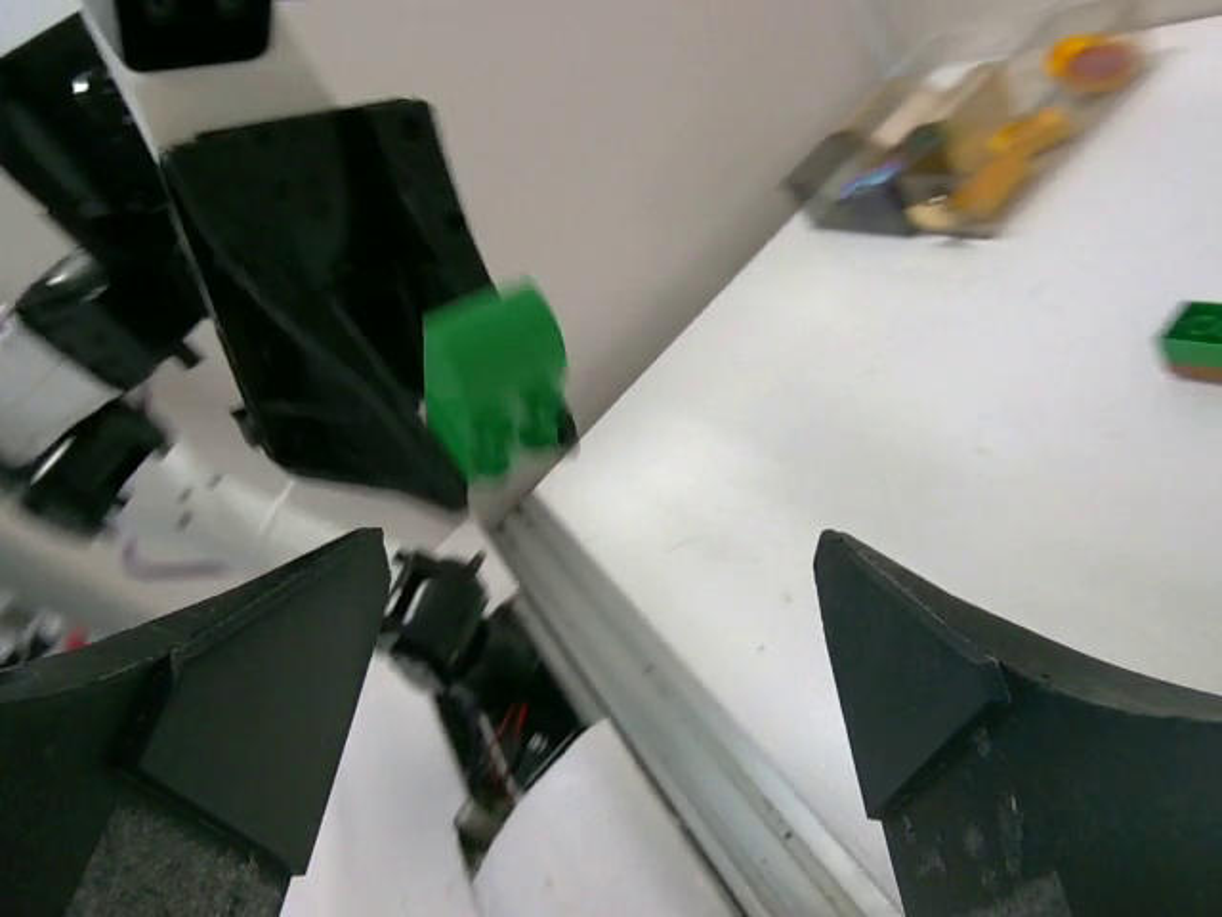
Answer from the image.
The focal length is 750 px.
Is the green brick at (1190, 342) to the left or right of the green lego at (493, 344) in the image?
Right.
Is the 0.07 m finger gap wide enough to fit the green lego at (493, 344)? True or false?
True.
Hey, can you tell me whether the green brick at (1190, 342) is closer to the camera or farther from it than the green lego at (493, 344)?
Farther.
